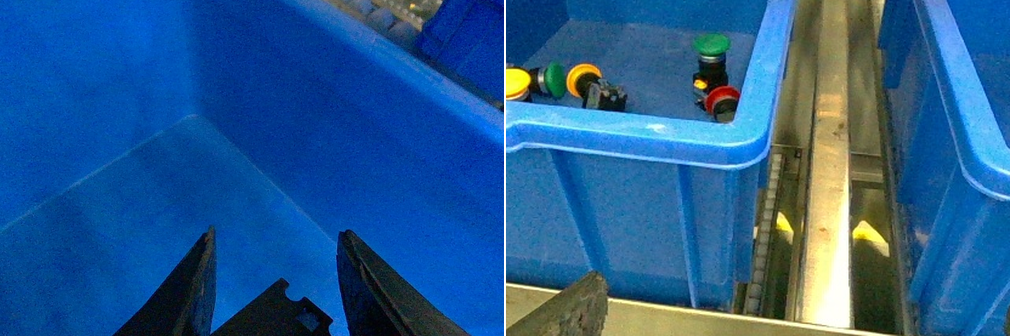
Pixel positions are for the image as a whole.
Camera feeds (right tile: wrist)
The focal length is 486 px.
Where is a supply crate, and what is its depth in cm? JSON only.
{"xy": [616, 142], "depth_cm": 22.5}
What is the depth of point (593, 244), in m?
0.303
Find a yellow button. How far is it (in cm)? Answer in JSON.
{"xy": [506, 84], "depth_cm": 47.8}
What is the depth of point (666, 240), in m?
0.293
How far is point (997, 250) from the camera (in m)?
0.254
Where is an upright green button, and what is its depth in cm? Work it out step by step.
Position in the image: (711, 48)
Opposite edges: (693, 45), (730, 45)
Size in pixels = 730 - 693 = 37 px
Actual size ~ 4.1 cm
Distance = focal length * actual size / size in pixels = 486 * 4.1 / 37 = 53.9 cm
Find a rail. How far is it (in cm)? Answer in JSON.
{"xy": [828, 195], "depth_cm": 38.1}
